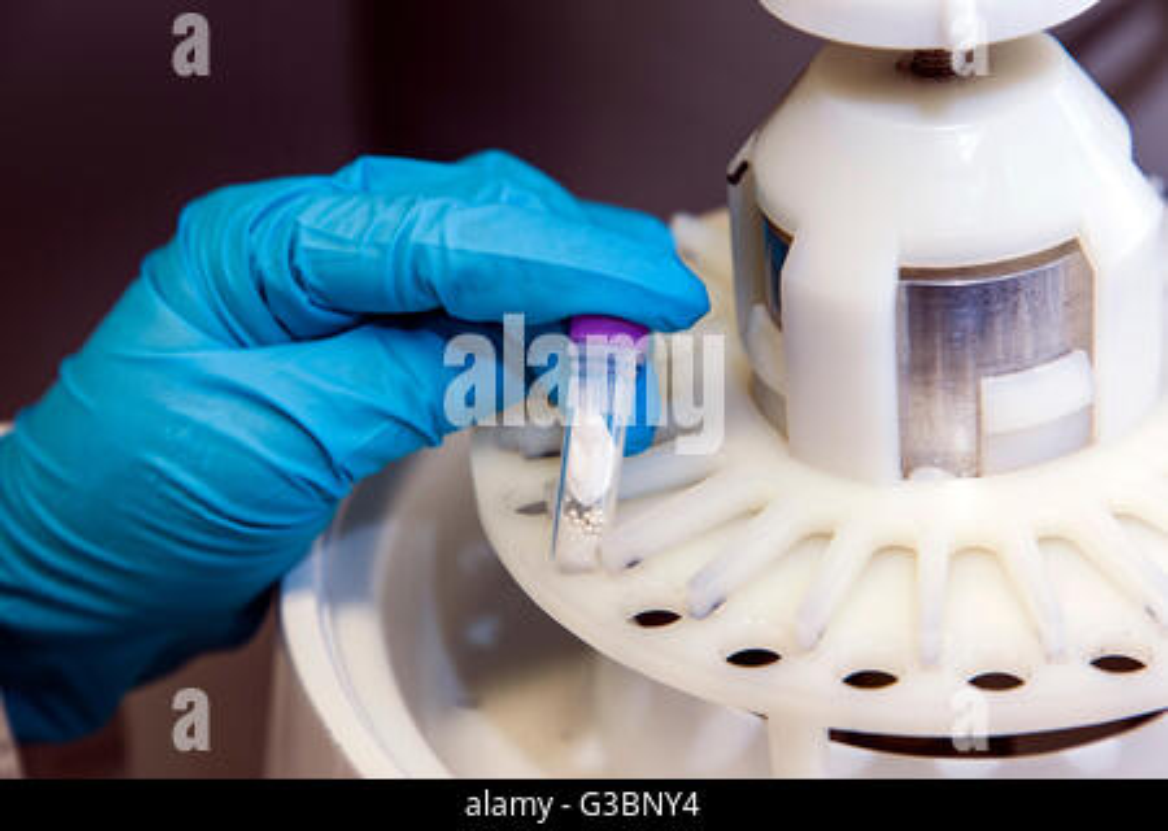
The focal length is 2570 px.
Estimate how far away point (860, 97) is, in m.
0.441
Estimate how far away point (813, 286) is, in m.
0.436
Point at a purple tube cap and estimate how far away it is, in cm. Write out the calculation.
Pixel: (608, 331)
Edges: (569, 325), (647, 338)
Apparent size = √((647 − 569)² + (338 − 325)²) = 79 px
True size ≈ 1.5 cm
Distance = focal length × true size / apparent size = 2570 × 1.5 / 79 = 48.8 cm
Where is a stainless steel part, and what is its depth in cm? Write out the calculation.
Pixel: (961, 341)
Edges: (756, 380), (1091, 323)
Apparent size = √((1091 − 756)² + (380 − 323)²) = 340 px
True size ≈ 5.8 cm
Distance = focal length × true size / apparent size = 2570 × 5.8 / 340 = 43.8 cm
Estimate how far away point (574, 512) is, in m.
0.451
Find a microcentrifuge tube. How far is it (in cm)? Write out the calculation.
Pixel: (595, 437)
Edges: (574, 570), (611, 318)
Apparent size = √((611 − 574)² + (570 − 318)²) = 255 px
True size ≈ 4.5 cm
Distance = focal length × true size / apparent size = 2570 × 4.5 / 255 = 45.4 cm
